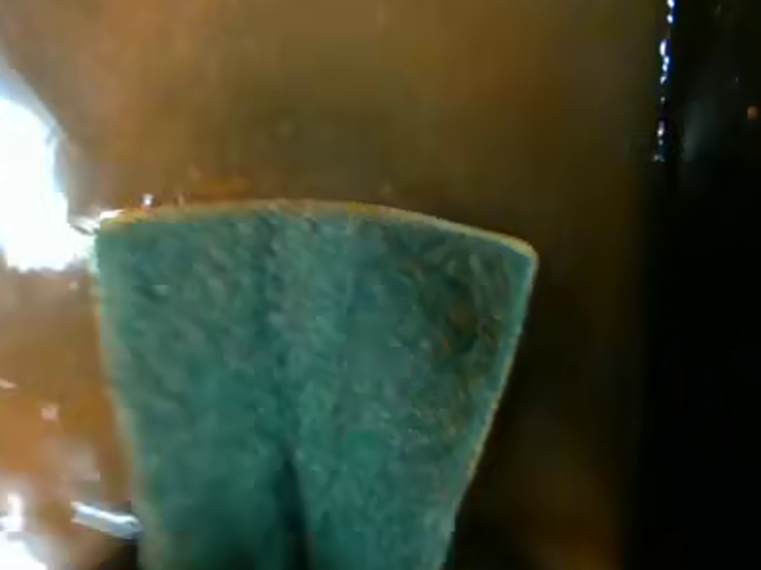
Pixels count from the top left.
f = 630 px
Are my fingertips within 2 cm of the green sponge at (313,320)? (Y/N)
N.

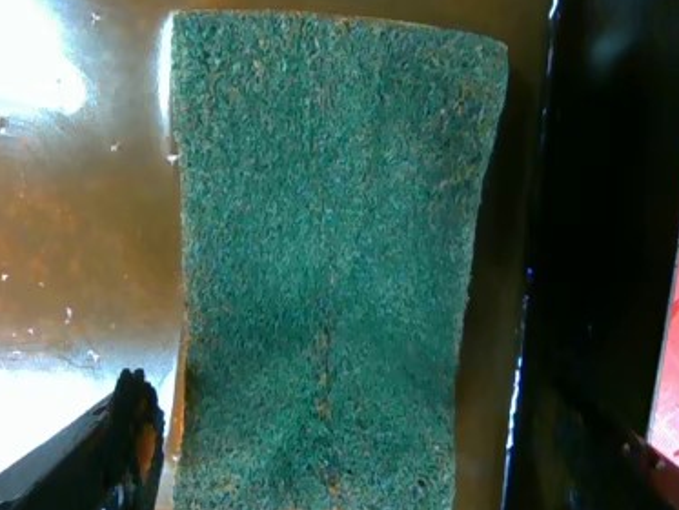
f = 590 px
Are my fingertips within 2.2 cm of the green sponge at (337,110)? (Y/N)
N.

